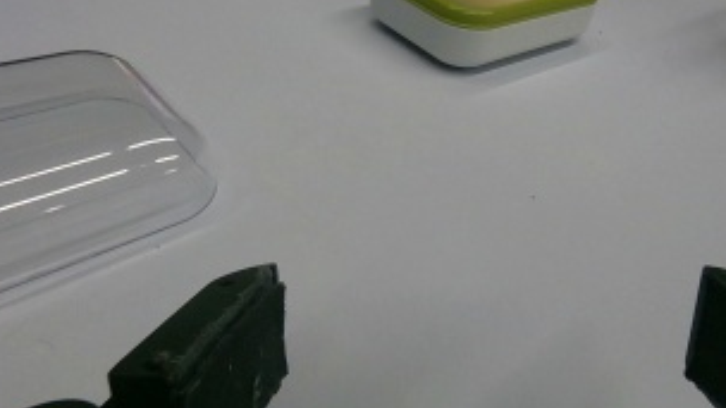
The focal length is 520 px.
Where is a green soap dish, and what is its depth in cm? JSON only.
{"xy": [469, 36], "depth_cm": 28.3}
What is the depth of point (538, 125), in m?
0.275
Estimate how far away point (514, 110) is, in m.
0.281
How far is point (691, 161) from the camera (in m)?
0.274
